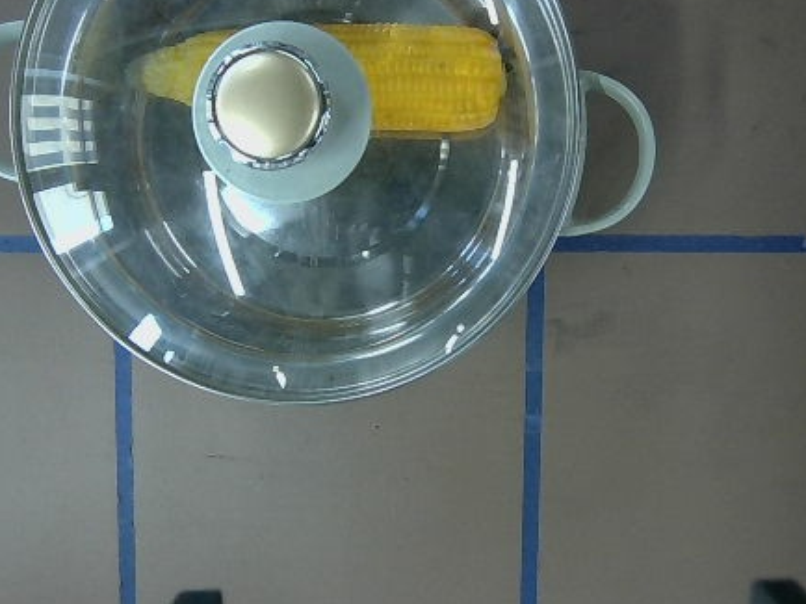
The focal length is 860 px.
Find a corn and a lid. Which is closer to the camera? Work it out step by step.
Corn: at (435, 75), depth ≈ 39.6 cm
Lid: at (298, 116), depth ≈ 30.4 cm
Depths: 30.4 < 39.6
Closer: lid
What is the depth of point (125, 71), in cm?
40.8
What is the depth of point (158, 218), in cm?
43.3
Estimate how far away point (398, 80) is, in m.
0.397
